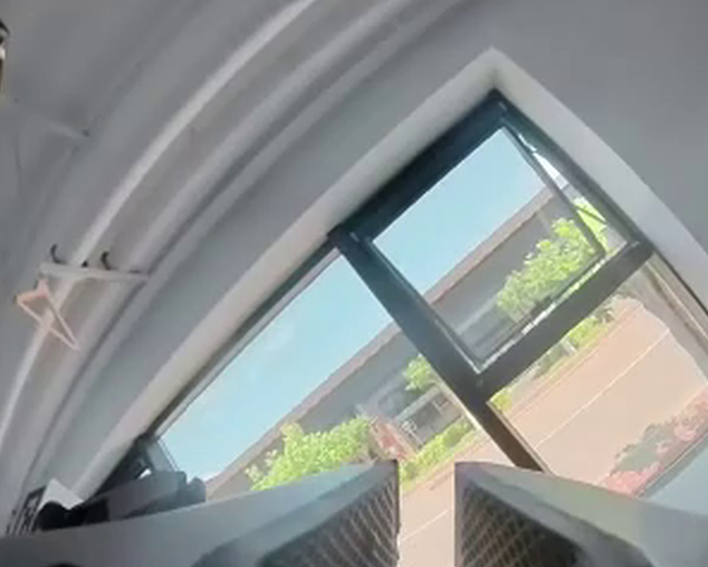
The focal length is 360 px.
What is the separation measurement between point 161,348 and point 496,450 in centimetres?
142.5

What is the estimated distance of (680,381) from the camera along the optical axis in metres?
1.033

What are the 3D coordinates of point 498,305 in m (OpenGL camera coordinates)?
(0.563, -0.086, -1.328)

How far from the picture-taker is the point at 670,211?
804 mm

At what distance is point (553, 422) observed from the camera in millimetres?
1205

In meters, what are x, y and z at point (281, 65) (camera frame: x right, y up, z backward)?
(-0.236, 0.646, -0.997)

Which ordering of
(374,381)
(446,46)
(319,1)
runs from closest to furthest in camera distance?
(319,1) < (446,46) < (374,381)

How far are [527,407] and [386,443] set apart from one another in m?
0.596

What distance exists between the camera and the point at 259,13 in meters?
0.834

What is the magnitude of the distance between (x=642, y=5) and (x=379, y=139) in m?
1.134

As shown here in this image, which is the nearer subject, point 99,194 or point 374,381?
point 99,194

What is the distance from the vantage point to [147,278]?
1.311 m

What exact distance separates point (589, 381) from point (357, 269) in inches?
40.15

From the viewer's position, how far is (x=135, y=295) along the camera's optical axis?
1.381 metres

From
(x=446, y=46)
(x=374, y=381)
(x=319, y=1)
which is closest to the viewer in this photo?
(x=319, y=1)

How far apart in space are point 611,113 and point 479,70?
490 mm

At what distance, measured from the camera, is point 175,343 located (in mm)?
1441

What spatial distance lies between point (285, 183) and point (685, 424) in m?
1.839

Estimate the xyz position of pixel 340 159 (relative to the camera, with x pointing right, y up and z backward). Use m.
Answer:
(-0.053, 0.432, -1.229)

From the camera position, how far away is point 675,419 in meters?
1.028

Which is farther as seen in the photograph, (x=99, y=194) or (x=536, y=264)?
(x=536, y=264)

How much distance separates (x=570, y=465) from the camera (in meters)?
1.163

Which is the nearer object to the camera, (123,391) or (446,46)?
(446,46)
